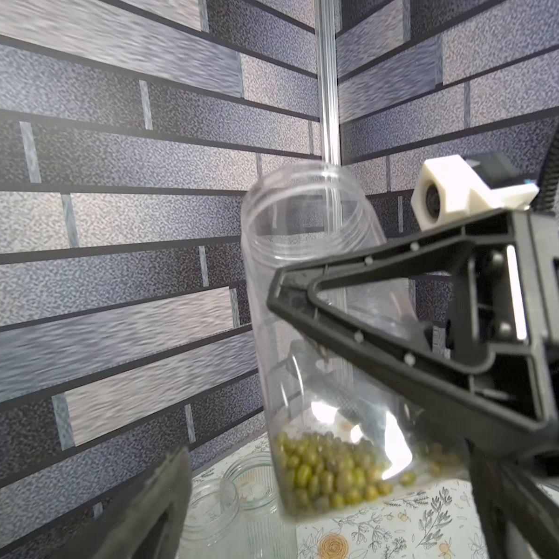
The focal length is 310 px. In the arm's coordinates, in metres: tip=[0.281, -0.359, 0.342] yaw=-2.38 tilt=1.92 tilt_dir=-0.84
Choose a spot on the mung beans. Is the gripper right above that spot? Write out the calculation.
Mung beans: pixel (329, 472)
Where the gripper would land: (327, 455)
Error right in the image ≈ 0.000 m
Error up in the image ≈ -0.011 m
Image right, in the arm's axes = (cos(yaw), sin(yaw)) = (cos(-2.38), sin(-2.38)) = (-0.724, -0.690)
Image up, in the arm's axes = (-sin(yaw), cos(yaw)) = (0.690, -0.724)
Move = error right * image right + error up * image up = 0.000 * (-0.724, -0.690) + (-0.011) * (0.690, -0.724) = (-0.008, 0.008) m
Goal = tip + move = (0.281, -0.359) + (-0.008, 0.008) = (0.273, -0.351) m
Distance to move = sqrt((-0.008)^2 + 0.008^2) = 0.011 m
Lined up (within 0.02 m)? 0.011 < 0.02, so yes
